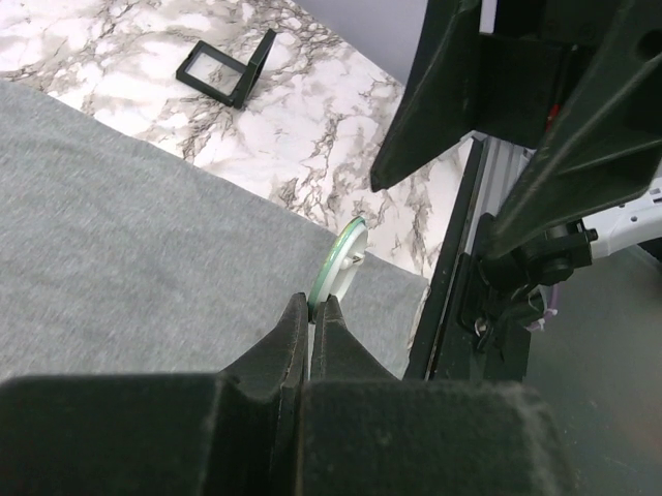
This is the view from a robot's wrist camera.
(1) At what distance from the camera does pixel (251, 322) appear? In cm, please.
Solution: 38cm.
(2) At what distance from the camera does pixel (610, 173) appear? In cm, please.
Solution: 17cm.
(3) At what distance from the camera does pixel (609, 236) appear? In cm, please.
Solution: 40cm.
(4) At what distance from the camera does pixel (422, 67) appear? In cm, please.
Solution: 18cm.
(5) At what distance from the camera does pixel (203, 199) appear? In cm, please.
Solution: 41cm.
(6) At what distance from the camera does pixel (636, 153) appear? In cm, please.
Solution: 16cm.
